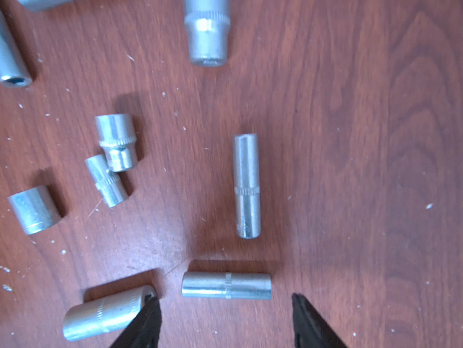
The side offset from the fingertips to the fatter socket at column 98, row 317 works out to 2.7 inches to the left.
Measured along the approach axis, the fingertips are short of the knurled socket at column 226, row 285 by 0.6 inches.
